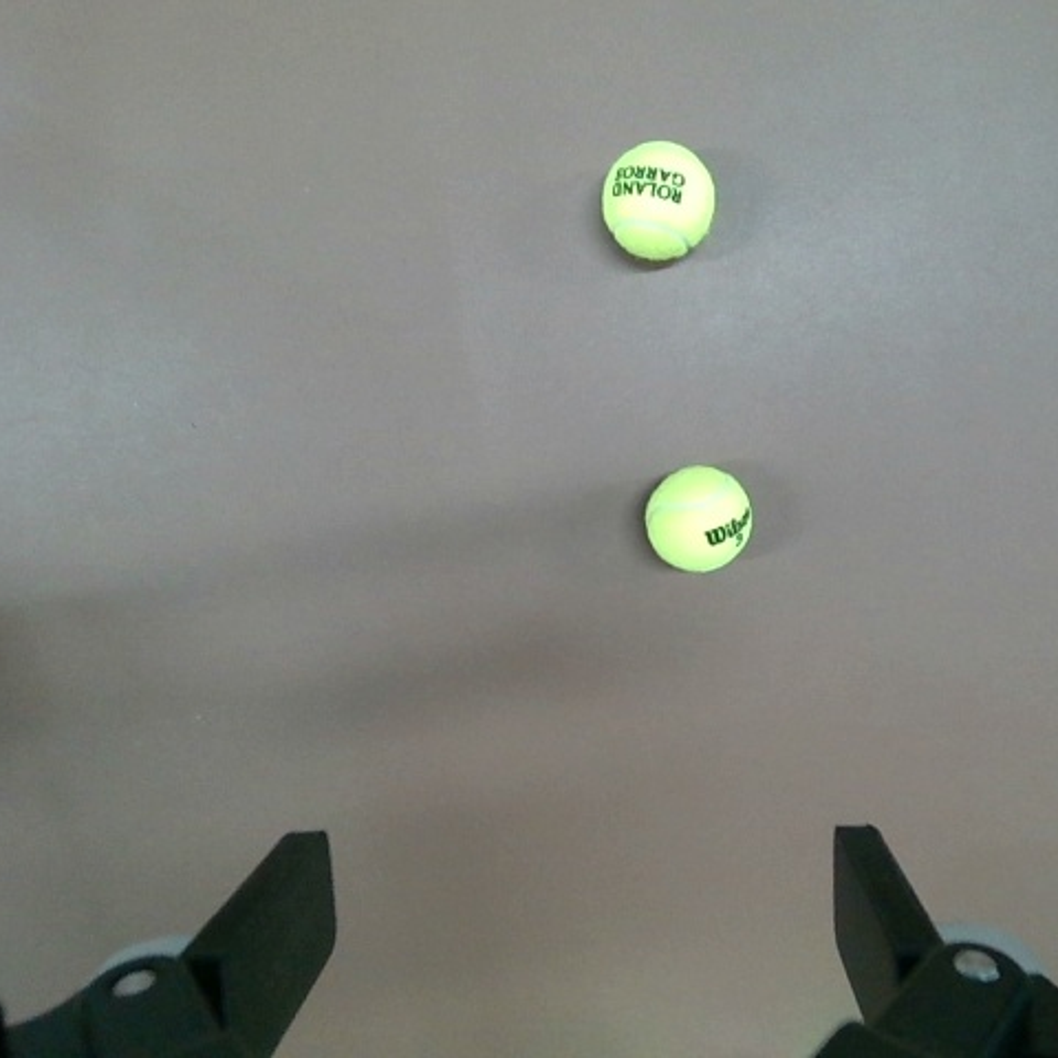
Operator: What gripper opening do I need for the yellow-green tennis ball near (657,199)?
Robot: 2.6 inches
Operator: i need the depth for the yellow-green tennis ball near (657,199)
Robot: 19.2 inches
